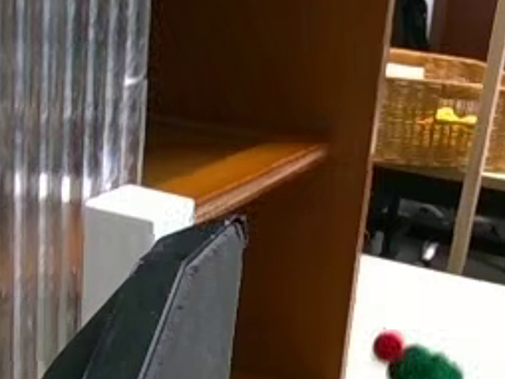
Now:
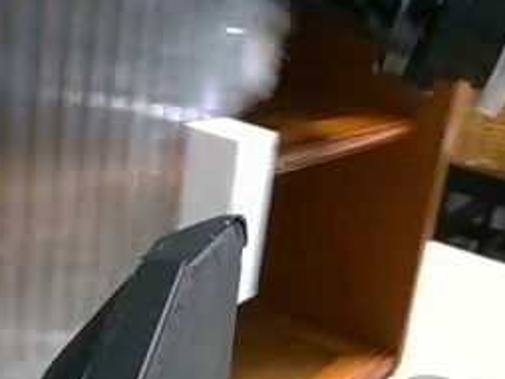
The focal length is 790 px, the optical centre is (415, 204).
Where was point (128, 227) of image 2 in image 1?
[31, 327]
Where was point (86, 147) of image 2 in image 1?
out of view
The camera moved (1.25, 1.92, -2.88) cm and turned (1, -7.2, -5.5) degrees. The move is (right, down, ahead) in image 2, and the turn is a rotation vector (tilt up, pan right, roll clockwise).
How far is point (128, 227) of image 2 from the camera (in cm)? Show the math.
Match in image 1: (31, 327)
Lens distortion: small
Without the rotation = (31, 327) rotated by (-1, 7.2, 5.5) degrees = (136, 303)
Parallax in y = 303 - 227 = 76 px
Pixels from centre = 303 - 204 = 99 px
Depth = (focal length · move down - pixels from centre · move ahead) / parallax = (790 · 1.92 - 99 · (-2.88)) / 76 = (1516.8 - (-285.12)) / 76 = 1801.92 / 76 = 23.7 cm
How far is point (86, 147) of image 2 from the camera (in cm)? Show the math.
Match in image 1: out of view, so can't triangulate
Depth by eye ≈ 20.9 cm
